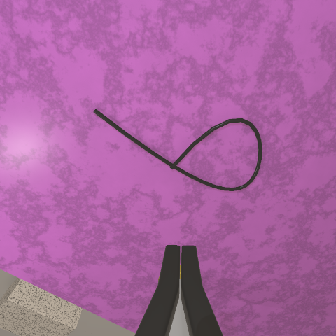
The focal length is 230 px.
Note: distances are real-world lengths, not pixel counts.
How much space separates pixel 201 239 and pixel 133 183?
18.7 centimetres

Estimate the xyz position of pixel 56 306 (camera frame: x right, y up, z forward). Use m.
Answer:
(-0.674, -0.844, 1.455)

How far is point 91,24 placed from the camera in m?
0.32

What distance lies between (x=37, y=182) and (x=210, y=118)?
0.31 m

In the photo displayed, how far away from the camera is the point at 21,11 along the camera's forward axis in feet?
1.02

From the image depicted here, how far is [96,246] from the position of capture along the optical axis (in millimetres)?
476

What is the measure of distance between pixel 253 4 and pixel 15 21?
314 millimetres

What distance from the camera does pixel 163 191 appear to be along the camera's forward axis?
424 mm

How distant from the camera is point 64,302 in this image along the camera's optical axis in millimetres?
1503

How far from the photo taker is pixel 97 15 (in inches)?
12.24

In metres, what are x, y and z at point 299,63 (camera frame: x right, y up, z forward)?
(0.197, 0.157, 0.333)

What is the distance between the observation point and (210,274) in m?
0.52

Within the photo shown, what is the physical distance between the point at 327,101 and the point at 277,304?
499 mm

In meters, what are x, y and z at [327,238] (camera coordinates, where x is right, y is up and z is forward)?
(0.347, -0.155, 0.479)

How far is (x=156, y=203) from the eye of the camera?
17.11 inches

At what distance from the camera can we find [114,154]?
15.47 inches

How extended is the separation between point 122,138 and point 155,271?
0.30 meters
